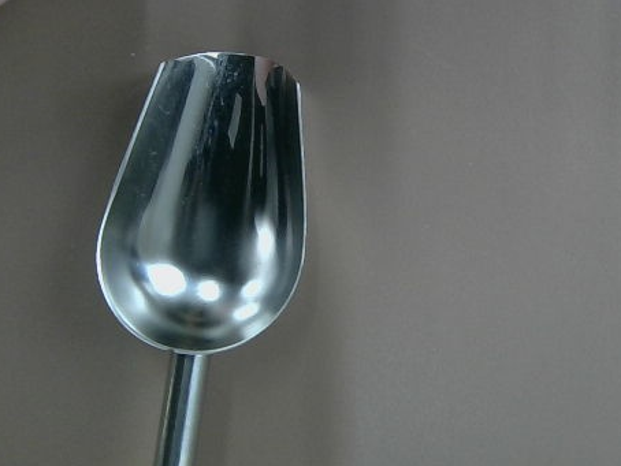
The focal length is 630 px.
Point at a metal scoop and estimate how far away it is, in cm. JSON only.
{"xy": [203, 226], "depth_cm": 30.2}
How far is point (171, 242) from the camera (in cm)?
30.0
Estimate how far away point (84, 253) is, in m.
0.339
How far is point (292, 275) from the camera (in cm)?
29.9
